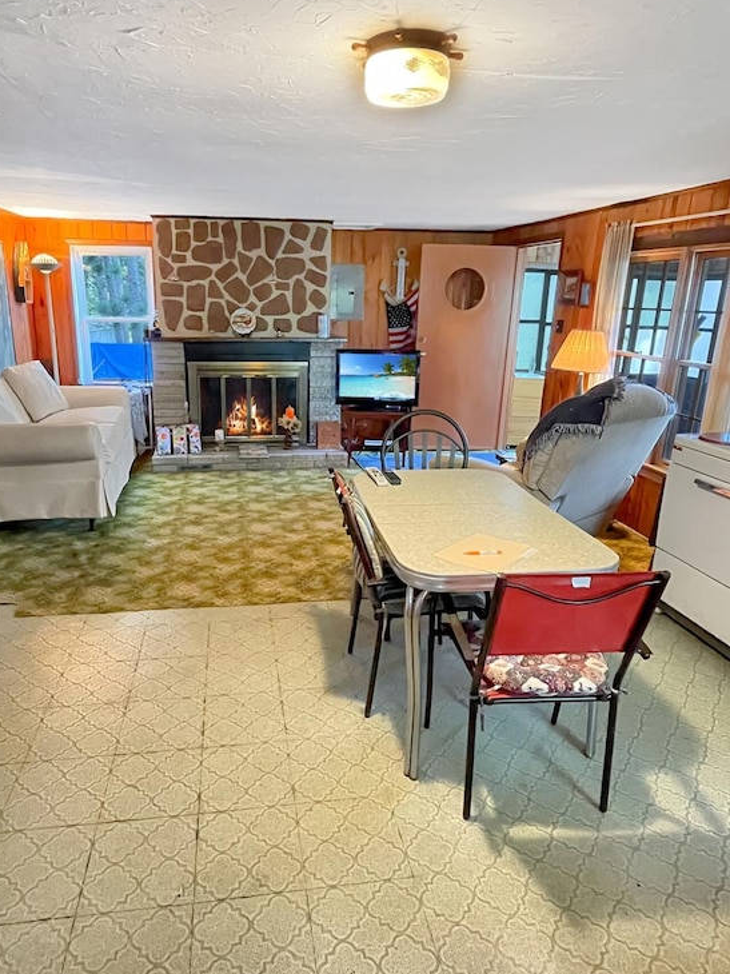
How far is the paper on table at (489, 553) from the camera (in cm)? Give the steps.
Opposite edges: (436, 556), (531, 551)
Physical size ~ 31.2 cm
Apparent size = sqrt((531 - 436)**2 + (556 - 551)**2) = 95 px
Focal length ~ 640 px
Depth = focal length * physical size / apparent size = 640 * 31.2 / 95 = 210.2 cm
